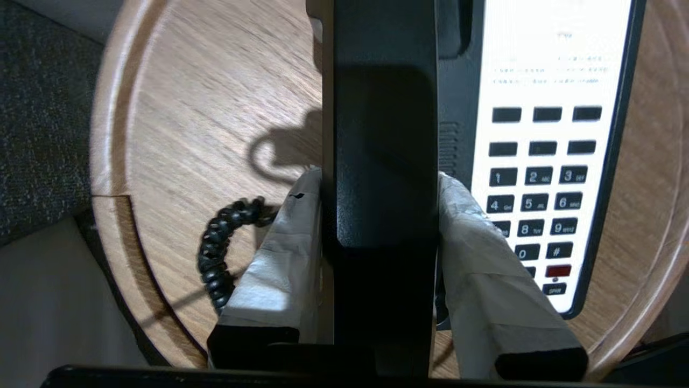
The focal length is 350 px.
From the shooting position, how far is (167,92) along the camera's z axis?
21.3 cm

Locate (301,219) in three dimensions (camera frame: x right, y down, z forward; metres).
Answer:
(-0.011, 0.005, 0.089)

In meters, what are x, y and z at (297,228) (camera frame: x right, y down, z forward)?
(-0.012, 0.007, 0.086)

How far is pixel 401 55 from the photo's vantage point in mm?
95

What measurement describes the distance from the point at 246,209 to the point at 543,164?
0.168m

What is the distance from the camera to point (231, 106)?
0.219 m

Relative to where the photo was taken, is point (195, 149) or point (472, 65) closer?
point (472, 65)

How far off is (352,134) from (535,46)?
131 millimetres

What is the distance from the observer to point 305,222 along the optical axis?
0.289 feet

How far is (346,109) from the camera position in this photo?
0.094 meters

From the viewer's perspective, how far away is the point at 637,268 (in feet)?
0.878

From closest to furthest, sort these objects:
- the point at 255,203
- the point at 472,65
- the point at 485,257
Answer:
the point at 485,257 < the point at 472,65 < the point at 255,203

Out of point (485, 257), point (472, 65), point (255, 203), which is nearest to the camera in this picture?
point (485, 257)

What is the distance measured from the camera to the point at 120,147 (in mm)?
212

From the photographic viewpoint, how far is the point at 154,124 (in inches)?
8.44

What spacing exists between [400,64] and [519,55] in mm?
107

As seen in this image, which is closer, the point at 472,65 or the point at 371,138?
the point at 371,138

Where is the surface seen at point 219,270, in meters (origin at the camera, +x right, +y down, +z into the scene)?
(-0.080, 0.045, 0.220)

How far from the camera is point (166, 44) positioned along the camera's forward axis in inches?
8.25

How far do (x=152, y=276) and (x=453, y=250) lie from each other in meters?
0.213

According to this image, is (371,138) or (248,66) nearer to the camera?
(371,138)

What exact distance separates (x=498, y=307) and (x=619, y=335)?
10.78 inches

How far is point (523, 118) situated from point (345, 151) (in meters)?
0.127
